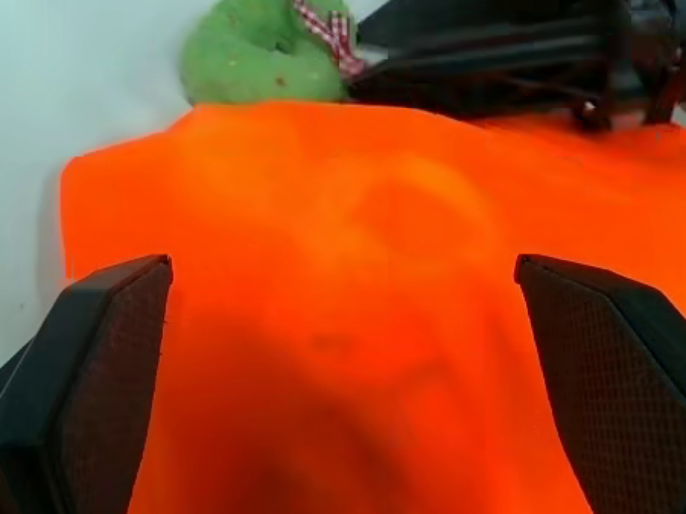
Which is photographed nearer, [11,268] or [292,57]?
[11,268]

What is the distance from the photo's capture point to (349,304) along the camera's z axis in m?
0.129

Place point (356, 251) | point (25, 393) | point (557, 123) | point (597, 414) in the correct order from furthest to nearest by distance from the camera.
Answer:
point (557, 123)
point (356, 251)
point (597, 414)
point (25, 393)

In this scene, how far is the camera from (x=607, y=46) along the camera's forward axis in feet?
0.553

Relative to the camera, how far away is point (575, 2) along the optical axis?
0.178 meters

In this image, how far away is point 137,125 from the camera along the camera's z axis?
7.30 inches

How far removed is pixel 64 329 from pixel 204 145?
0.285 feet

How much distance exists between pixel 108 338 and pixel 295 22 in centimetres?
15.5

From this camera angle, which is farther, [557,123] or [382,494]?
[557,123]

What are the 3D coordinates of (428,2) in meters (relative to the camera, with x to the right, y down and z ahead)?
(0.029, -0.089, 0.208)

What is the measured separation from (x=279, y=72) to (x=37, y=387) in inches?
5.68

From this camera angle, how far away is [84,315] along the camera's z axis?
0.071 metres

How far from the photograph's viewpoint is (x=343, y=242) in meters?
0.139

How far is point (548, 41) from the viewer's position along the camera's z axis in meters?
0.172

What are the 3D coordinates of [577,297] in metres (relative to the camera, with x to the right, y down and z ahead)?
(0.033, 0.006, 0.088)

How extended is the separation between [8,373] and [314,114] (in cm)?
11.5

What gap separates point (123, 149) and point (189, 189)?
1.08 inches

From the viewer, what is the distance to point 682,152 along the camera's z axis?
18.4 centimetres

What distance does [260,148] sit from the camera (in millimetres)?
152

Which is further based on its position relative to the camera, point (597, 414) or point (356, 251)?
point (356, 251)

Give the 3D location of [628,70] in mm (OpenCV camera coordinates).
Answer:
(79, -52, 170)

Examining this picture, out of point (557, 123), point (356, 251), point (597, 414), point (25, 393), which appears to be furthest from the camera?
point (557, 123)

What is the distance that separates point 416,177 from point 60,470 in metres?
0.111
